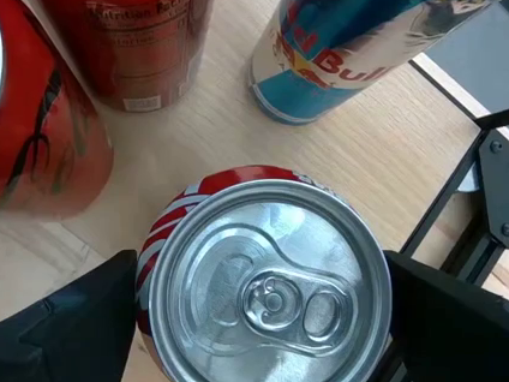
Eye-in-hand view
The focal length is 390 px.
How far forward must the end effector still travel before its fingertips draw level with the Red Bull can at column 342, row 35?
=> Around 3.5 centimetres forward.
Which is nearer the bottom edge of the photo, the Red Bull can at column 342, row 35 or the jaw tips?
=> The jaw tips are nearer the bottom of the photo than the Red Bull can at column 342, row 35.
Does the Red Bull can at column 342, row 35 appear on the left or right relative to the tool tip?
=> Right!
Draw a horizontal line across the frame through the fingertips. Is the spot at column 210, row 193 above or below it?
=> The spot at column 210, row 193 appears above the fingertips in the frame.
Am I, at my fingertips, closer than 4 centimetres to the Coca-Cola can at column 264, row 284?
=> Yes.
